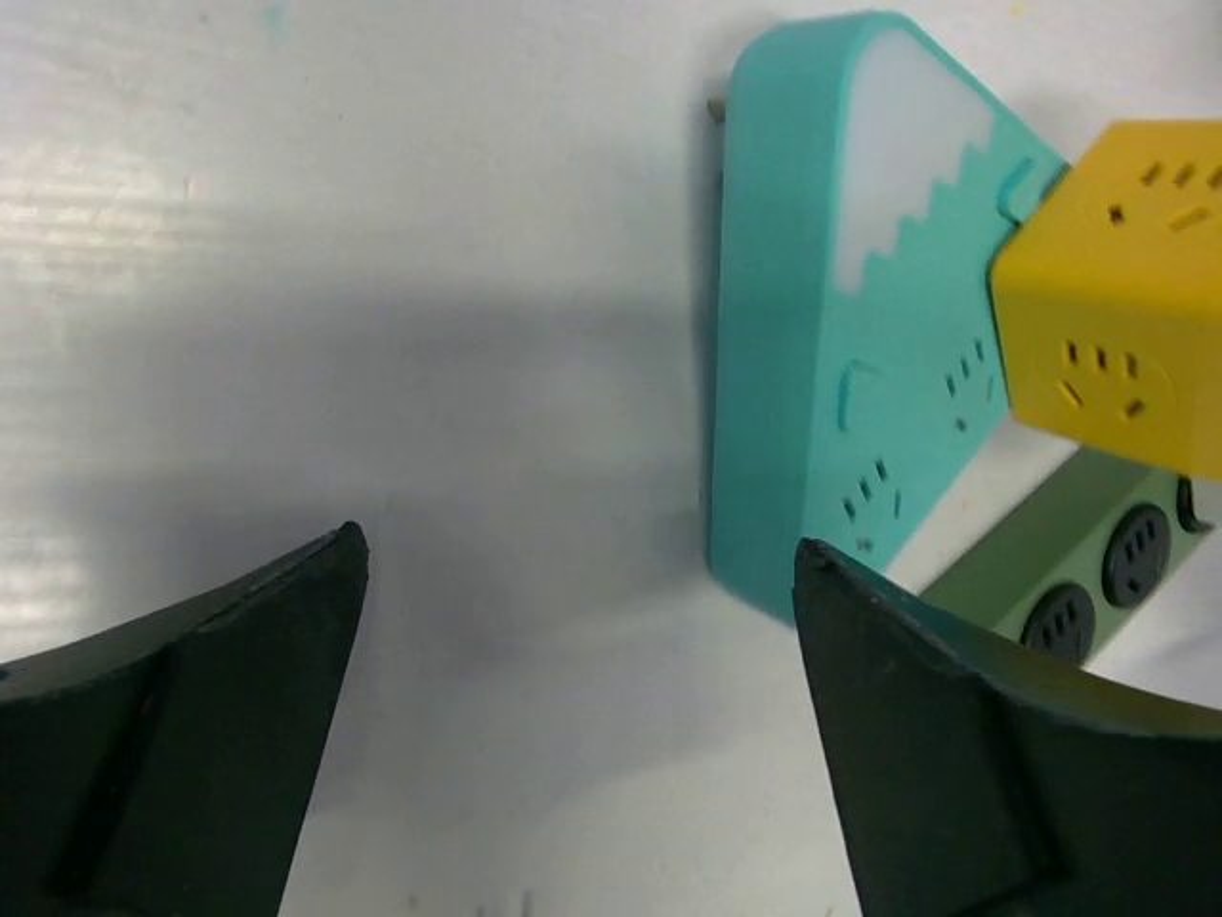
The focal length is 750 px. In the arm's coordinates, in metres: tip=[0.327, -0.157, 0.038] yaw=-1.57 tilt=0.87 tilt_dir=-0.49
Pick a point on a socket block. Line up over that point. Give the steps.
Socket block: at (1104, 281)
Spot straight below the gripper: (525, 524)
Offset right in the image: about 0.104 m
Offset up in the image: about 0.055 m
Image right, in the arm's axes = (cos(yaw), sin(yaw)) = (cos(-1.57), sin(-1.57)) = (0.001, -1.000)
Image up, in the arm's axes = (-sin(yaw), cos(yaw)) = (1.000, 0.001)
Move = offset right * image right + offset up * image up = 0.104 * (0.001, -1.000) + 0.055 * (1.000, 0.001) = (0.055, -0.104) m
Goal = tip + move = (0.327, -0.157) + (0.055, -0.104) = (0.382, -0.261) m
Distance to move = sqrt(0.055^2 + (-0.104)^2) = 0.118 m
Lined up before moving (within 0.02 m)? 0.118 >= 0.02, so no
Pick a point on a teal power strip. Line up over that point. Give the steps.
Teal power strip: at (881, 176)
Spot straight below the gripper: (525, 524)
Offset right in the image: about 0.057 m
Offset up in the image: about 0.075 m
Image right, in the arm's axes = (cos(yaw), sin(yaw)) = (cos(-1.57), sin(-1.57)) = (0.001, -1.000)
Image up, in the arm's axes = (-sin(yaw), cos(yaw)) = (1.000, 0.001)
Move = offset right * image right + offset up * image up = 0.057 * (0.001, -1.000) + 0.075 * (1.000, 0.001) = (0.075, -0.057) m
Goal = tip + move = (0.327, -0.157) + (0.075, -0.057) = (0.402, -0.214) m
Distance to move = sqrt(0.075^2 + (-0.057)^2) = 0.094 m
Lined up before moving (within 0.02 m)? 0.094 >= 0.02, so no
